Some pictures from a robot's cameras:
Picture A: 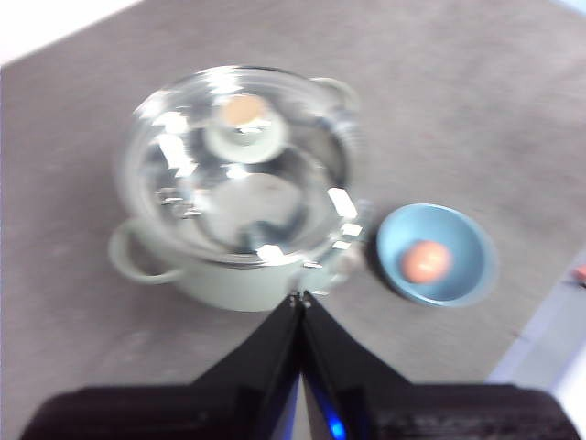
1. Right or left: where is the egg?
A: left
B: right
B
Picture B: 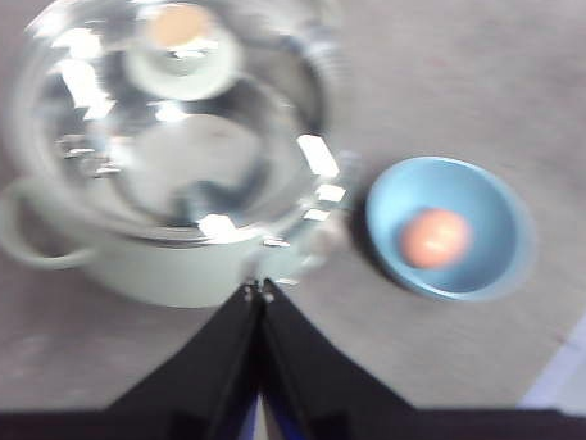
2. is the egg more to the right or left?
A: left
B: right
B
